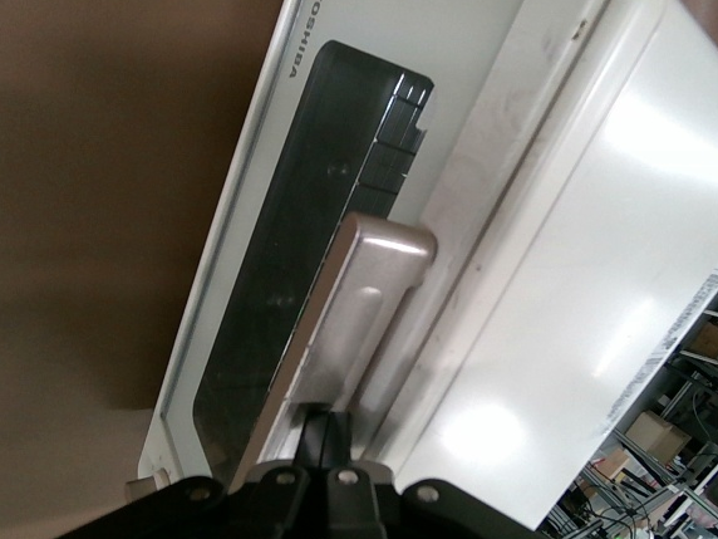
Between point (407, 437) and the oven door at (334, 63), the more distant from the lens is the oven door at (334, 63).
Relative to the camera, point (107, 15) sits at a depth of 225 mm.
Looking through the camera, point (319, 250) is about 201 mm away.
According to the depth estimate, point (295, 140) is 221 mm from the camera.
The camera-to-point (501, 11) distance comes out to 134 mm.
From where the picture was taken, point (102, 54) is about 233 mm away.
